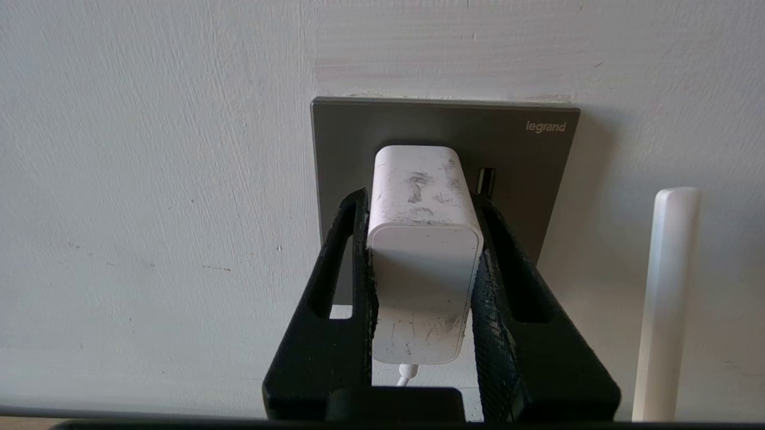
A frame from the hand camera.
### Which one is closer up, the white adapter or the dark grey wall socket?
The white adapter.

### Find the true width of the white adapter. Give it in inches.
1.1 inches.

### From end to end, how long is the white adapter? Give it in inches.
2.8 inches.

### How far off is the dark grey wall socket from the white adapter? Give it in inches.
2.3 inches.

